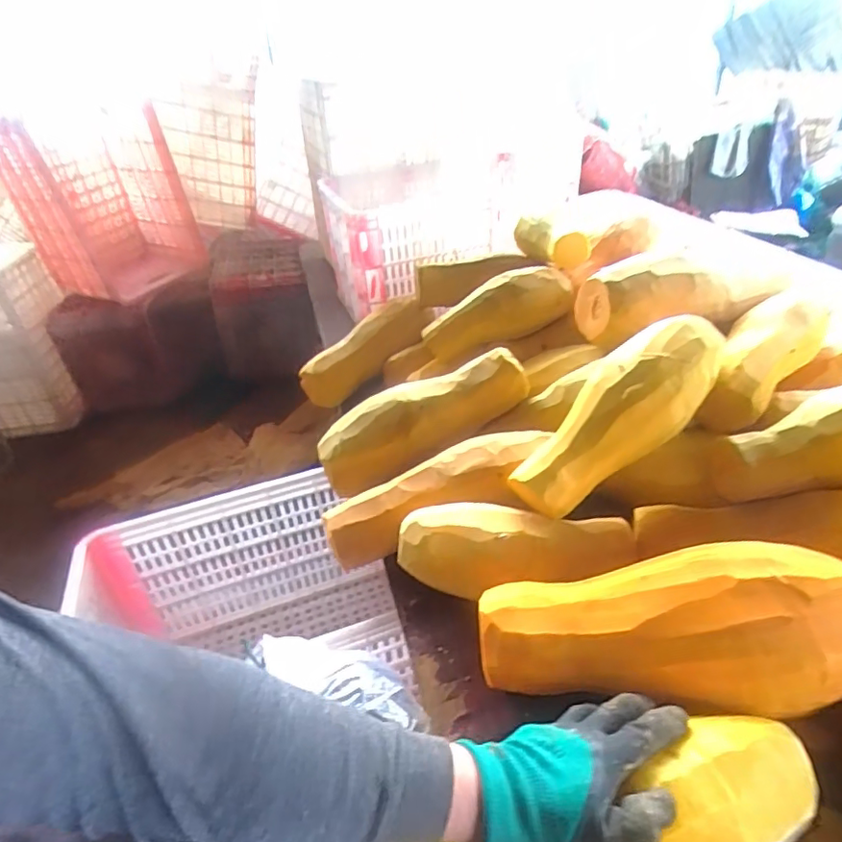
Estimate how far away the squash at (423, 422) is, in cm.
79.8
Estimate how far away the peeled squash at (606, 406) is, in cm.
61.7
